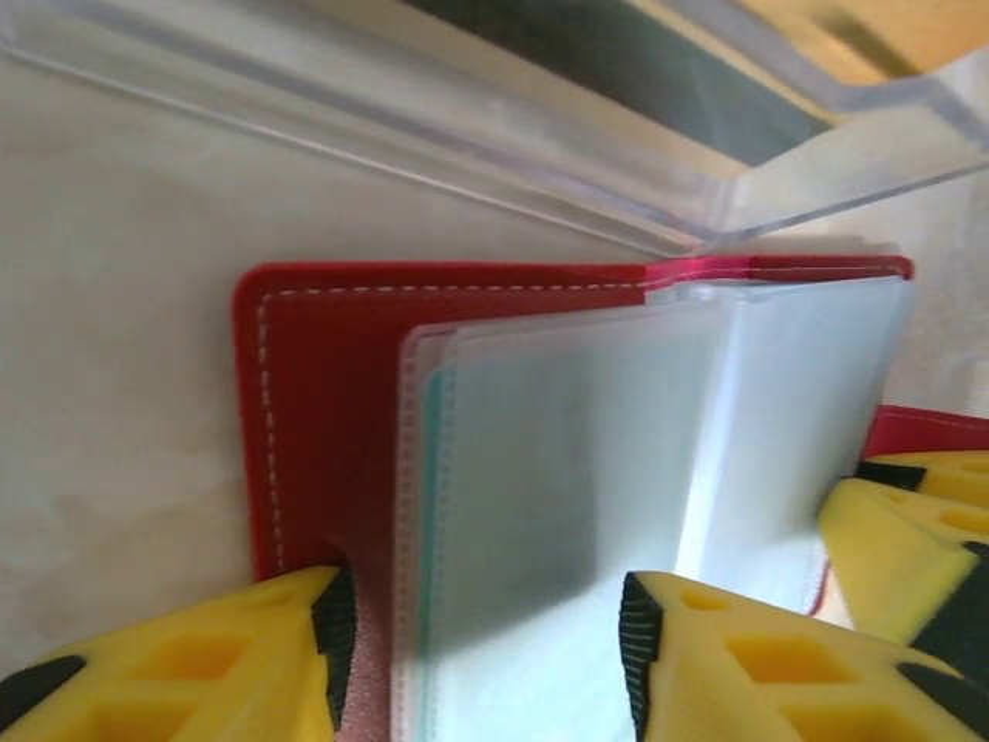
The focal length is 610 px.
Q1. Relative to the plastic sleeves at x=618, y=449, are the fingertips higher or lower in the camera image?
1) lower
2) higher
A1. 1)

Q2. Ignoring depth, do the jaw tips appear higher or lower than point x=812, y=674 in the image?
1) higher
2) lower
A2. 1)

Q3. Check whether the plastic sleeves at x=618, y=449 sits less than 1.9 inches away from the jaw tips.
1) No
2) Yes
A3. 2)

